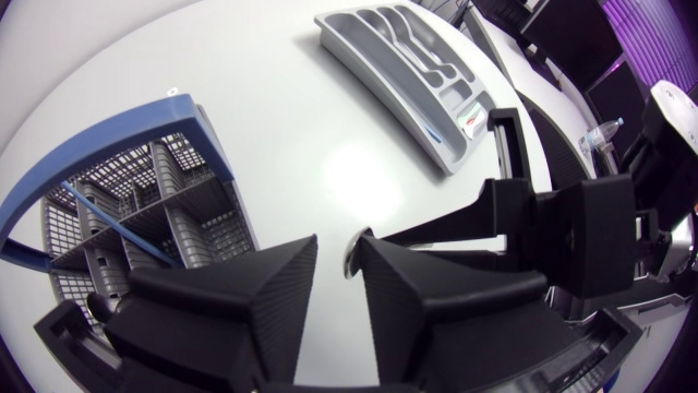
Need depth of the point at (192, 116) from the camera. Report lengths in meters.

about 0.096 m

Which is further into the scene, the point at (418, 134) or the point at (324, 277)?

the point at (418, 134)

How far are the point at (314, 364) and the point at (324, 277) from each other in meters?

about 0.114 m

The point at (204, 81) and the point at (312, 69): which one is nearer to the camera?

the point at (204, 81)

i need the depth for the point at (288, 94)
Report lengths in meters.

about 0.361 m

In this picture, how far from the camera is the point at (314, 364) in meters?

about 0.236 m

